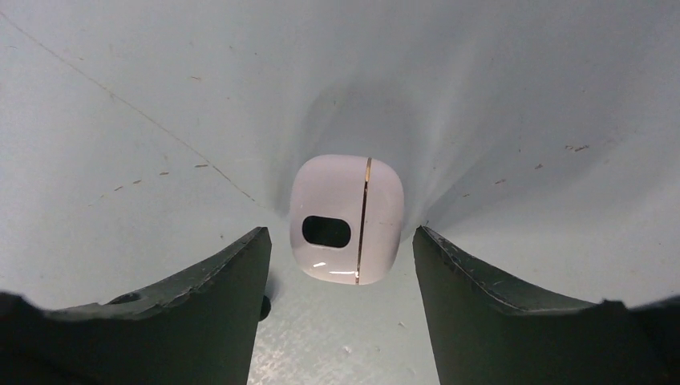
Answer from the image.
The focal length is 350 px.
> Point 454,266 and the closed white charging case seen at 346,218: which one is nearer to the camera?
point 454,266
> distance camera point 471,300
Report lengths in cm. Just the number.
8.2
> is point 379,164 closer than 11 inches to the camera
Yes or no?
Yes
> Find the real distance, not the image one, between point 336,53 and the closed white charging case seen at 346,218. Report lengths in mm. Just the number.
63
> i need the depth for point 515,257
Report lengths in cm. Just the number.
14.9
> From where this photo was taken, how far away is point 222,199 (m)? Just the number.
0.158
